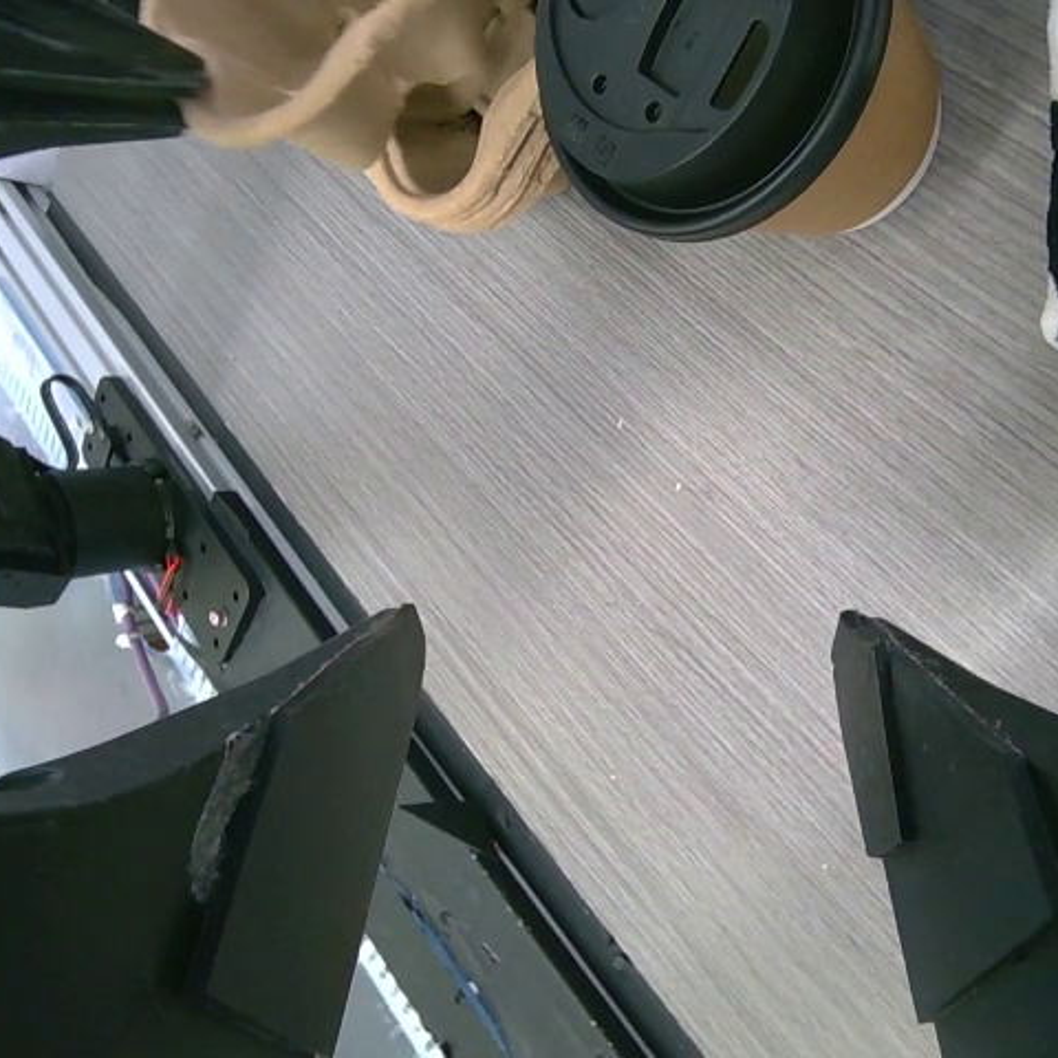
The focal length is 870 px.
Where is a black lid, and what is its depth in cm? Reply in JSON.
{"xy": [693, 111], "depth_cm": 18.2}
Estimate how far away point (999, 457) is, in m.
0.253
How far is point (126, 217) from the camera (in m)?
0.525
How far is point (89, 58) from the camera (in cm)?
20.9
